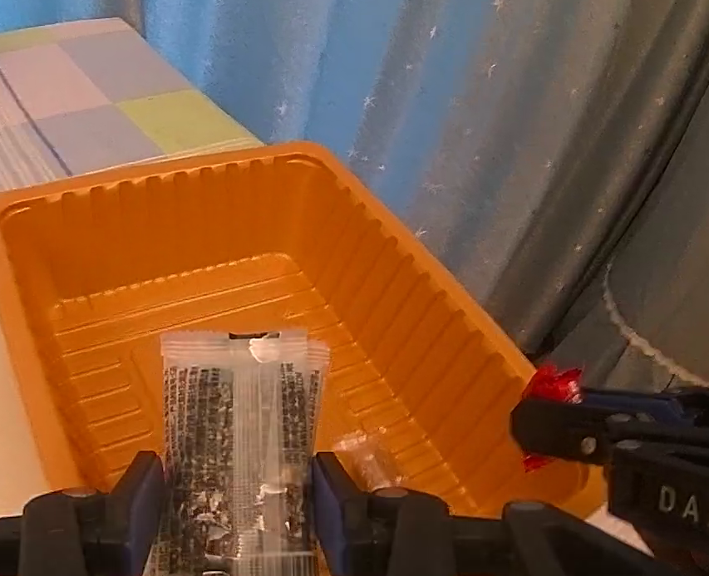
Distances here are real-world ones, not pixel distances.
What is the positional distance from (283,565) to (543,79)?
3.312 ft

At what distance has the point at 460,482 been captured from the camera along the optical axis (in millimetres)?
311

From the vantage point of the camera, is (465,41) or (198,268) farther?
(465,41)

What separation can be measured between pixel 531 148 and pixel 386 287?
807mm

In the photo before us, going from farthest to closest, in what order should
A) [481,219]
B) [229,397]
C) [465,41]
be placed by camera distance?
[481,219] → [465,41] → [229,397]

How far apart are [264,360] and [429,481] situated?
0.584ft

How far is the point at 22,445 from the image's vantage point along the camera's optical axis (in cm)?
25.8

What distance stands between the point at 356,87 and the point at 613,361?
2.422 ft

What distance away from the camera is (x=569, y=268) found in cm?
133.3

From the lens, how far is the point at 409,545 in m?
0.086

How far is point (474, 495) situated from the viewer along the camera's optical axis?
30.5 cm

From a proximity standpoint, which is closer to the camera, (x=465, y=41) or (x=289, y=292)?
(x=289, y=292)

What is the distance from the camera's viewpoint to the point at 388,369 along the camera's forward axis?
1.142 ft

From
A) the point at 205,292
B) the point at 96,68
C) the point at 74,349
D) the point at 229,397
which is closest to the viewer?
the point at 229,397

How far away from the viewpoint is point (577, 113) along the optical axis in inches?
38.91

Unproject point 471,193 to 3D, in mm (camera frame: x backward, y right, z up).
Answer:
(-1156, 224, 178)

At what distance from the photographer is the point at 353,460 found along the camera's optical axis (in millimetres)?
291

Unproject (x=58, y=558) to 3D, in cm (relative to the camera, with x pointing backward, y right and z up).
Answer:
(-7.2, -3.9, -3.7)

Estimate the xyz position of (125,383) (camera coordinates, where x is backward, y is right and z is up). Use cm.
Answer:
(-30.0, -11.6, -4.9)

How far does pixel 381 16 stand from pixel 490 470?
2.480 feet

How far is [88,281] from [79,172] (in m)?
0.127

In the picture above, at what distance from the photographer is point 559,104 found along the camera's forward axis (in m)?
0.988
